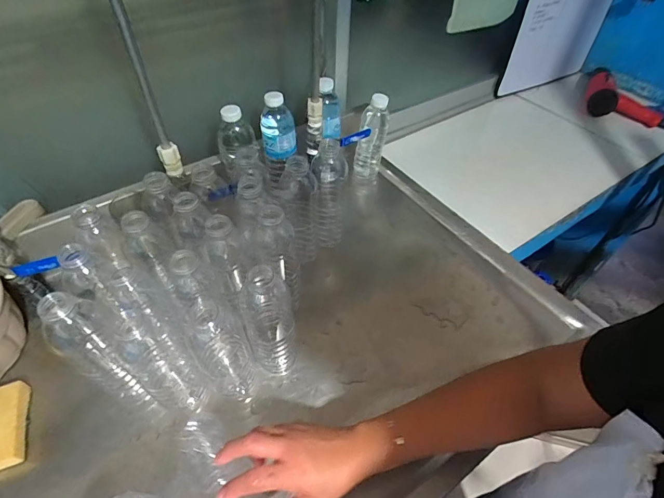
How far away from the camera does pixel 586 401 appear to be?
0.32 metres

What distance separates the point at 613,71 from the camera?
115.0 centimetres

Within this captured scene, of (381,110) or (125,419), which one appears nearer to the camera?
(125,419)

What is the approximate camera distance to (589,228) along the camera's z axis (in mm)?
1343

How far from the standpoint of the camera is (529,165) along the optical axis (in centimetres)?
112.8

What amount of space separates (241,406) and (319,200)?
0.33 m

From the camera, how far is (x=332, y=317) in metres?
0.59

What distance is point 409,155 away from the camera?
41.33 inches

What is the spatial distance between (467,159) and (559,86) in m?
0.44

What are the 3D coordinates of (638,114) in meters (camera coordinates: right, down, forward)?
(0.873, -0.384, 1.062)

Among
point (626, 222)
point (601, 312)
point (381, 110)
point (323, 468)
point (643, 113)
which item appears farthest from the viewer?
point (601, 312)

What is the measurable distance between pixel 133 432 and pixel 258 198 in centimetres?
34.2

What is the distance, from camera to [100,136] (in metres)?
0.66

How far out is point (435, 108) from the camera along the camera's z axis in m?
0.97

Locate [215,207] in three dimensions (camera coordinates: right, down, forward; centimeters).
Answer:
(-16.6, -6.0, 53.1)

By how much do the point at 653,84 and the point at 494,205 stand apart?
1.791 ft

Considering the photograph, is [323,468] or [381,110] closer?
[323,468]

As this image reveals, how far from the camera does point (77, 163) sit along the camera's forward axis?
64.9 cm

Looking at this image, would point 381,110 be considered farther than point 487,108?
No

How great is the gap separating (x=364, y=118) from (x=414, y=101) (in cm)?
58.4

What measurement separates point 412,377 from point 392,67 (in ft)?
2.71

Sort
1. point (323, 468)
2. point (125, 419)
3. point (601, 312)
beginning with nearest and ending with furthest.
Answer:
point (323, 468), point (125, 419), point (601, 312)

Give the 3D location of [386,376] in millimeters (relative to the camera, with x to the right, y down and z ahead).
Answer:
(78, 183, 535)
